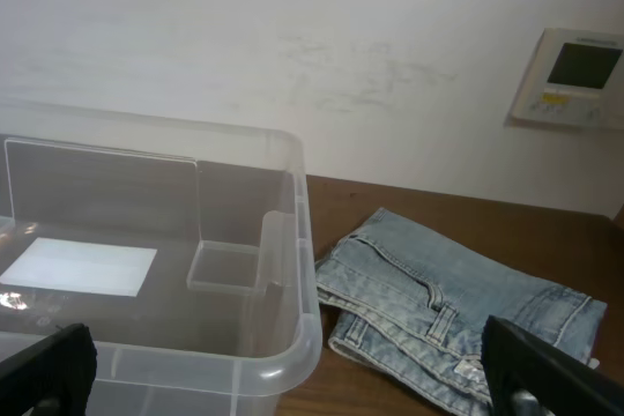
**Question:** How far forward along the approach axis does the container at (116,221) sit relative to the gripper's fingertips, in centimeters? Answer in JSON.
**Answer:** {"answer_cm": 29.1}

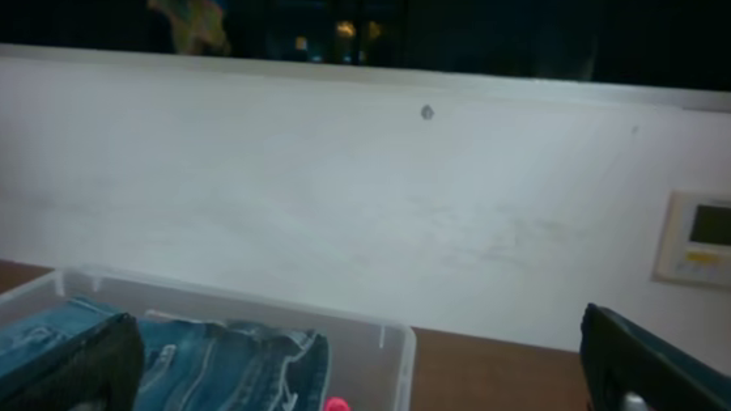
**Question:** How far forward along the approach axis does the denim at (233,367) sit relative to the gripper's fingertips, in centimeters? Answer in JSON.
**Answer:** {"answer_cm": 19.0}

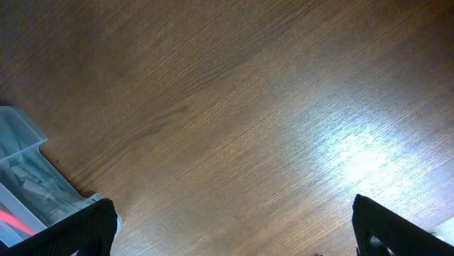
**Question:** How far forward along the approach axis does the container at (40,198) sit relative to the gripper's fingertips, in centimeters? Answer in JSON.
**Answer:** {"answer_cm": 18.0}

